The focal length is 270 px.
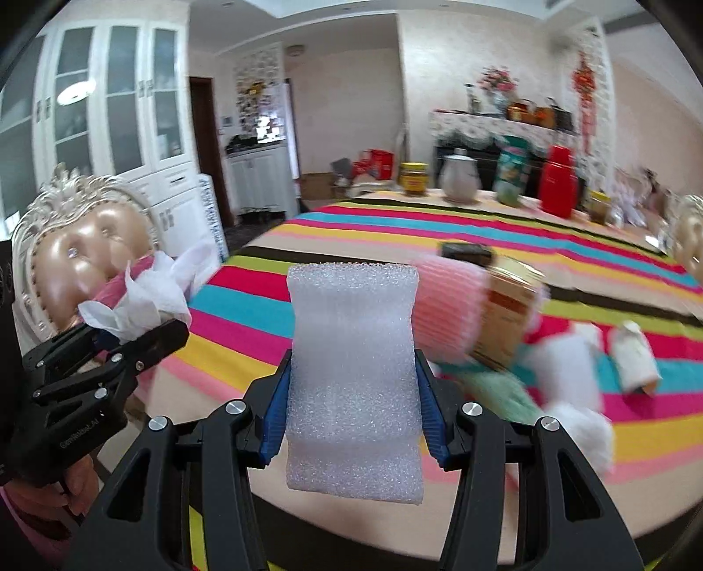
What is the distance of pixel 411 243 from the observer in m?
0.514

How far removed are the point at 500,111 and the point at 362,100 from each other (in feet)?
6.927

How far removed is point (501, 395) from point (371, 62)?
426.2cm

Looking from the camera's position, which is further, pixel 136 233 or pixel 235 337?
pixel 136 233

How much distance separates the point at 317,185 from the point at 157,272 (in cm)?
419.5

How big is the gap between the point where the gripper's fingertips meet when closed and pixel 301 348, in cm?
3.2

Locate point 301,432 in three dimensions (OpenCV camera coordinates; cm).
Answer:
(-2.1, 5.7, 9.7)

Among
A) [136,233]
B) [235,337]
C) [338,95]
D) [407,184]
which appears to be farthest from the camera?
[338,95]

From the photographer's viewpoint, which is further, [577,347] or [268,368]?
[268,368]

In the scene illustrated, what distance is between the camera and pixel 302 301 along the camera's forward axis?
0.376 feet

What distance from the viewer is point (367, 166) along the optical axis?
114.79 inches

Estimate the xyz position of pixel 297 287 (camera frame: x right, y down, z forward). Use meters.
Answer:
(-0.024, -0.001, 0.115)

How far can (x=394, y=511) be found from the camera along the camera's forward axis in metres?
0.138

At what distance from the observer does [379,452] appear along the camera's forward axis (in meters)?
0.093

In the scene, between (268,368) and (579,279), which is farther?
(579,279)

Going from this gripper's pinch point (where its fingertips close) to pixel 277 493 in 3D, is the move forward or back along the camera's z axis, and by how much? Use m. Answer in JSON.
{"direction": "forward", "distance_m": 0.023}

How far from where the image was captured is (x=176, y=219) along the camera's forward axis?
1.562 m

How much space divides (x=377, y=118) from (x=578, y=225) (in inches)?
139.68

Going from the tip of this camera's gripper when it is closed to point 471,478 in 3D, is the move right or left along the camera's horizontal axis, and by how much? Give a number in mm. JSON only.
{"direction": "right", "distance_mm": 27}

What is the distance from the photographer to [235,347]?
29.3cm

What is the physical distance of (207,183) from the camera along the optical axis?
1.944 m

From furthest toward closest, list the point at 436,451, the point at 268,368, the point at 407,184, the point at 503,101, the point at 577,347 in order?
the point at 503,101 → the point at 407,184 → the point at 268,368 → the point at 577,347 → the point at 436,451

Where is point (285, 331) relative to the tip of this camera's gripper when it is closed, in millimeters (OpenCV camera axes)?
(-82, 13, 186)

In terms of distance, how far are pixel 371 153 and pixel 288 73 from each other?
7.618ft

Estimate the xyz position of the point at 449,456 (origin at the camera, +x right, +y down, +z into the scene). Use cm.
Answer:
(2.7, 4.7, 6.3)

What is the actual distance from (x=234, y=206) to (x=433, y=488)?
3756mm

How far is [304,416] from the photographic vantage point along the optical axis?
0.326ft
